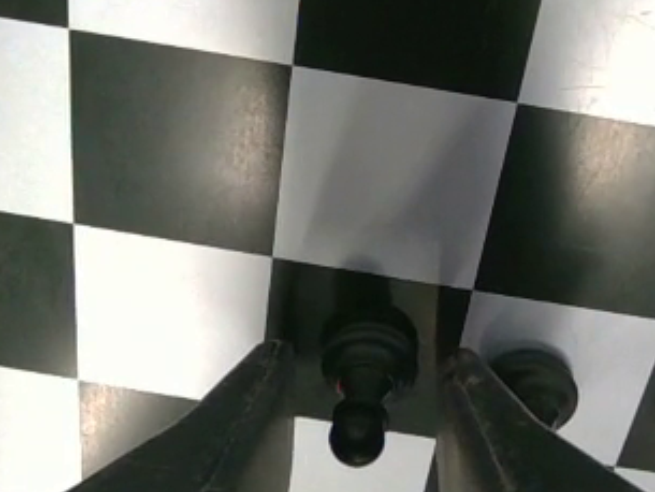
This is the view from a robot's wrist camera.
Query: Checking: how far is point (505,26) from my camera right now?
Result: Approximately 12.3 cm
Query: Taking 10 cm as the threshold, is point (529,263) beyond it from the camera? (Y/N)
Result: Y
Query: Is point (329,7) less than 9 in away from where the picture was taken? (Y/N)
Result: Y
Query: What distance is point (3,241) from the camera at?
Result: Approximately 15.1 cm
